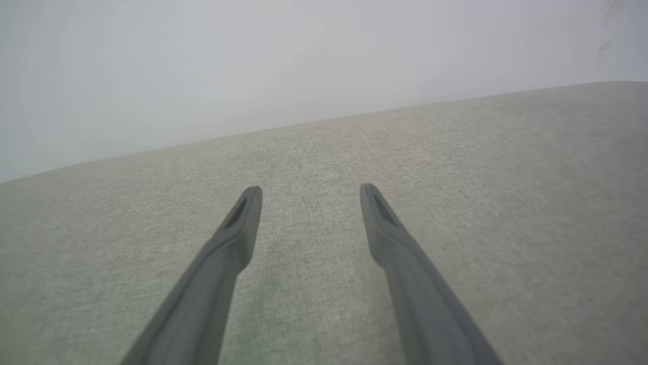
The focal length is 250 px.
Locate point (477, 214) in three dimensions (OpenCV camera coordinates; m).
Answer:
(0.090, 0.022, 0.145)

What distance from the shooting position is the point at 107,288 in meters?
0.12

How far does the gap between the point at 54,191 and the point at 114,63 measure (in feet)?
0.77

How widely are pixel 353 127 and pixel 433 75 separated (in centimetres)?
23.9

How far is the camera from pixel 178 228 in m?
0.16

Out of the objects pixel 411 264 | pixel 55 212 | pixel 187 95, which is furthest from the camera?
pixel 187 95

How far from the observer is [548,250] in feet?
0.40

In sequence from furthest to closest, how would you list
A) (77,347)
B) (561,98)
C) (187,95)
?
(187,95), (561,98), (77,347)

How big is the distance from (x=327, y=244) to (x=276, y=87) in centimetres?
31.8

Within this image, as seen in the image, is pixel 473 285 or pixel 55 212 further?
pixel 55 212

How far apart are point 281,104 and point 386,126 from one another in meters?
0.21

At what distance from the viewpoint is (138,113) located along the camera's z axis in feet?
1.31

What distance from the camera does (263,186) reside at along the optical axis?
0.610 feet

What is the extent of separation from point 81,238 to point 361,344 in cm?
18.6

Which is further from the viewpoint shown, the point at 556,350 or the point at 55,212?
the point at 55,212

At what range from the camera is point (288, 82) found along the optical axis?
387mm

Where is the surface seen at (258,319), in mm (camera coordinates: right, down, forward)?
(-28, 62, 106)

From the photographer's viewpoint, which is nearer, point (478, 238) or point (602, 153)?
point (478, 238)

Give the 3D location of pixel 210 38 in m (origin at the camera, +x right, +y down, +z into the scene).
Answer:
(-0.158, -0.192, 0.341)

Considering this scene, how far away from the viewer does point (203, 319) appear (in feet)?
0.20

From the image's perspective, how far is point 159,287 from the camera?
0.398ft

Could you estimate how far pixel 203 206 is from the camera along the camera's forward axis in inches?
6.79

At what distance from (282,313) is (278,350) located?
0.01 metres
